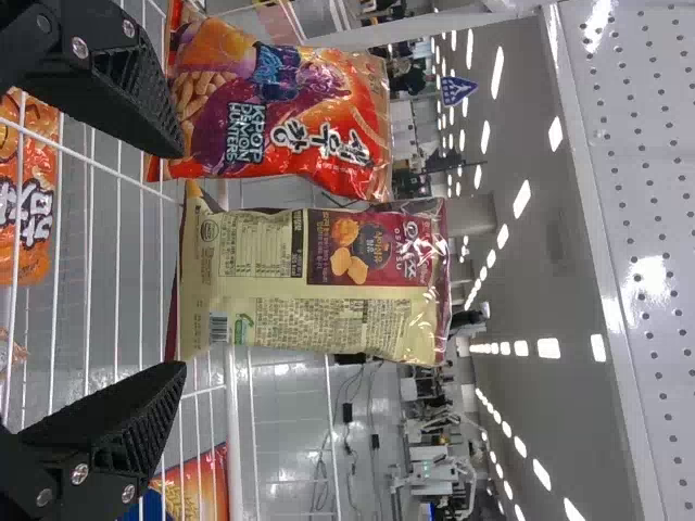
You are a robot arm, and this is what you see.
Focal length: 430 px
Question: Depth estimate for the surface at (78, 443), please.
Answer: 8.1 centimeters

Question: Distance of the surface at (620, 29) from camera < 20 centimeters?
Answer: no

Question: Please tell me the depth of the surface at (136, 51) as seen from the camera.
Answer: 12.4 centimeters

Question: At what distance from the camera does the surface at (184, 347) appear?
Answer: 34.3 centimeters

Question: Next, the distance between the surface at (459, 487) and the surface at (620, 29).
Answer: 654.4 centimeters

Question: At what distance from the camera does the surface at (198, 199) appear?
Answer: 34.7 centimeters

